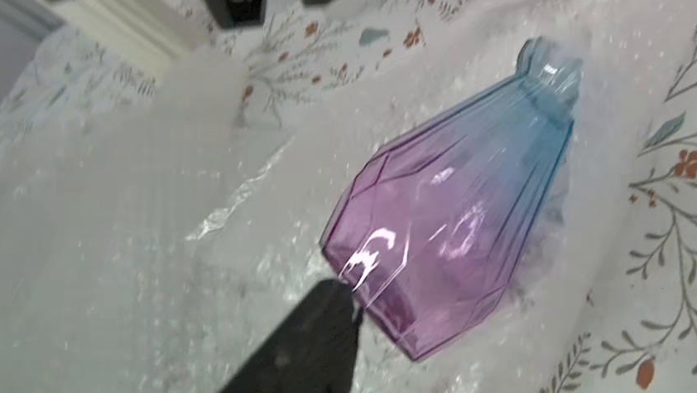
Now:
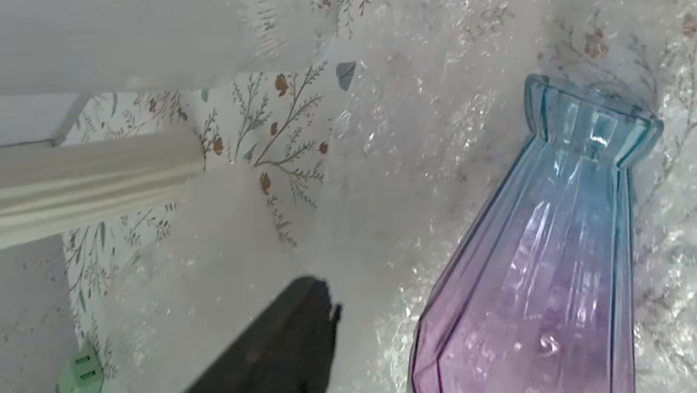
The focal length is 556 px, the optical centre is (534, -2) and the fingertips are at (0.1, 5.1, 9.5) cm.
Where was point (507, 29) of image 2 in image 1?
[506, 38]
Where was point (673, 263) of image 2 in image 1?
[556, 219]
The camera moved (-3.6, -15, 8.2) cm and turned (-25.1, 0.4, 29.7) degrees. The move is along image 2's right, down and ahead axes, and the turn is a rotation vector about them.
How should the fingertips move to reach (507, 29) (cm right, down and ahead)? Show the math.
Same point in image 1: (506, 38)
Lens distortion: small
Without the rotation = (506, 38) rotated by (25.1, -0.4, -29.7) degrees = (460, -193)
Parallax in y = -193 − 29 = -222 px
Pixels from centre = -193 − (-2) = -191 px
Depth = (focal length × move down − pixels from centre × move ahead) ÷ parallax = (556 × (-15) − (-191) × 8.2) ÷ (-222) = (-8340 − (-1566.2)) ÷ (-222) = -6773.8 ÷ (-222) = 30.5 cm
Right of the camera = (x − centre x) × depth ÷ focal length = (507 − 534) × 30.5 ÷ 556 = -1.5 cm
Down from the camera = (y − centre y) × depth ÷ focal length = (29 − (-2)) × 30.5 ÷ 556 = 1.7 cm
From the fingertips = (right, down, depth) − fingertips = (-1.5, 1.7, 30.5) − (0.1, 5.1, 9.5) = (-1.6, -3.4, 21.0) cm
Would closing now pinch that exact spot? no
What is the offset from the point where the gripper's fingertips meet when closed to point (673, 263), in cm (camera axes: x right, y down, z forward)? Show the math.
Same point in image 1: (556, 219)
Lens distortion: small
Without the rotation = (556, 219) rotated by (25.1, -0.4, -29.7) degrees = (591, -61)
Parallax in y = -61 − 263 = -324 px
Pixels from centre = -61 − (-2) = -59 px
Depth = (focal length × move down − pixels from centre × move ahead) ÷ parallax = (556 × (-15) − (-59) × 8.2) ÷ (-324) = (-8340 − (-483.8)) ÷ (-324) = -7856.2 ÷ (-324) = 24.2 cm
Right of the camera ≈ 6.1 cm
Down from the camera ≈ 10.8 cm
From the fingertips = (right, down, depth) − fingertips = (6.1, 10.8, 24.2) − (0.1, 5.1, 9.5) = (6.0, 5.7, 14.7) cm
Would closing now pinch that exact spot? no
